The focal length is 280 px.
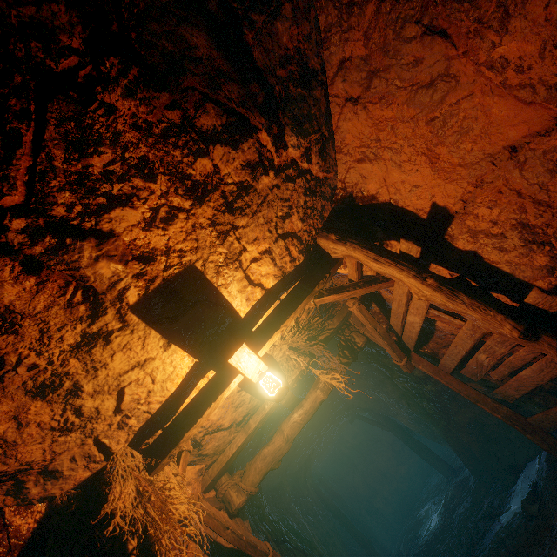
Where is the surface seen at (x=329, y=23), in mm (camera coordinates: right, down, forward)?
(458, -2291, 2506)

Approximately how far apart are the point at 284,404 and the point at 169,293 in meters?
3.48

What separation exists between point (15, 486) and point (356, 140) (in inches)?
190

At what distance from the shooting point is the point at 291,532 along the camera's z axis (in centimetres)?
804

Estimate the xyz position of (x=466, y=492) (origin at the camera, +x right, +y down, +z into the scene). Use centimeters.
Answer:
(585, 666, 869)

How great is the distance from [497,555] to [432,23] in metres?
8.08

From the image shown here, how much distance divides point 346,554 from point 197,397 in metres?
11.4

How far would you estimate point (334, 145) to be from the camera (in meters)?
3.52

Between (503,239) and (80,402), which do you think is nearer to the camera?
(80,402)

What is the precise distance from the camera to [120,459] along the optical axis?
9.87ft

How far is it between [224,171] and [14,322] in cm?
183

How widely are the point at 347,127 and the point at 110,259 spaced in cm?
287

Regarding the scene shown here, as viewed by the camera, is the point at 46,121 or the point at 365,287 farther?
the point at 365,287

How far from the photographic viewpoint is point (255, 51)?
2.24 metres

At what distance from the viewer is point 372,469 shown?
51.1ft

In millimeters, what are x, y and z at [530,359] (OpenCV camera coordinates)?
(2974, 960, 3287)

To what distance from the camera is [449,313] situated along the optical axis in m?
4.21

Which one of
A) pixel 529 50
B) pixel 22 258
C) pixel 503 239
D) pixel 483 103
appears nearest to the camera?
pixel 22 258

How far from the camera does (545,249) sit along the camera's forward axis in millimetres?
2551

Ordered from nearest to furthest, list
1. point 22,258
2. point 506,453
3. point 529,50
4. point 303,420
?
point 22,258 < point 529,50 < point 303,420 < point 506,453

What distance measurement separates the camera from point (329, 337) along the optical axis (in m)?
5.57

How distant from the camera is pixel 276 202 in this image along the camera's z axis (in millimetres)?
3215

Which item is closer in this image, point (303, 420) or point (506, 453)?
point (303, 420)
